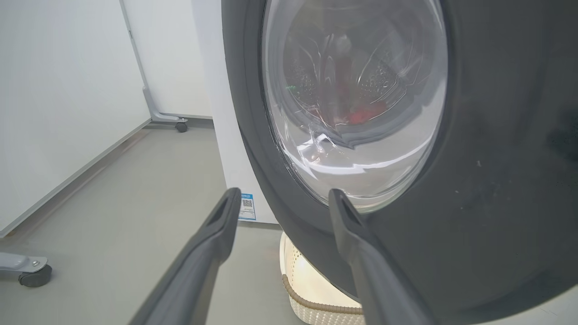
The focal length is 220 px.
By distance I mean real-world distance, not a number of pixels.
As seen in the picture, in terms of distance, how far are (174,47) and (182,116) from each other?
0.34 m

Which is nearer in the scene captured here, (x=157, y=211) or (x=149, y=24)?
(x=157, y=211)

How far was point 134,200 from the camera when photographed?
74.6 cm

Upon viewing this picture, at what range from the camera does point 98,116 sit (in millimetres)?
875

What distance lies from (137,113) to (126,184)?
45.0cm

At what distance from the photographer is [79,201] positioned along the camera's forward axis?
0.75 metres

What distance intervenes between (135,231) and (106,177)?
0.39 m

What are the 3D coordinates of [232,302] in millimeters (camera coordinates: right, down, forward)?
(-126, 286, 487)

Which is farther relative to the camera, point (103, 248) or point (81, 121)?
point (81, 121)

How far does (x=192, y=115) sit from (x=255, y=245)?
866 mm

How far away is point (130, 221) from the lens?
2.197 ft

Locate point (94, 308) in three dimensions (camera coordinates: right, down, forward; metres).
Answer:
(-0.432, 0.296, 0.464)

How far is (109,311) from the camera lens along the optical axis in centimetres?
45.9

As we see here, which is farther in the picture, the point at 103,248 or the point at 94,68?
the point at 94,68

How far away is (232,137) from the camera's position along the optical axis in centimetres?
49.0

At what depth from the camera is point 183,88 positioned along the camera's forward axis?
3.534 ft

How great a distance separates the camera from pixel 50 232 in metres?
0.64

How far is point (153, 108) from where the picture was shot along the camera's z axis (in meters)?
1.15

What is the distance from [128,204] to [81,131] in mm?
385

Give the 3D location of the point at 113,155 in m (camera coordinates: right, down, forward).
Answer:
(-0.812, -0.090, 0.991)

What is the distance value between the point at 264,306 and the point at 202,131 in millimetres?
986
